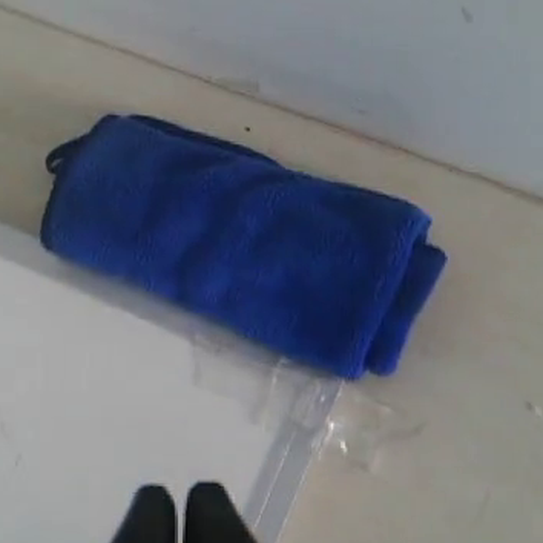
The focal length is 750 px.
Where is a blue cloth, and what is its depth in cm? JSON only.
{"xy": [241, 244], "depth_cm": 28.5}
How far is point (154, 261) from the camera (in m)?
0.29
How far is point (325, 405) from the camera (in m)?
0.30
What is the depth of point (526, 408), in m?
0.29
